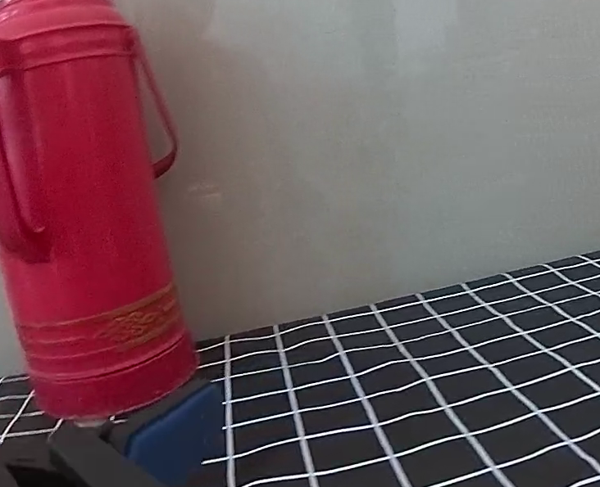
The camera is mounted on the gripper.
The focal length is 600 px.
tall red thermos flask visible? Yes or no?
Yes.
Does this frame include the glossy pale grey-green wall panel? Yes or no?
Yes.
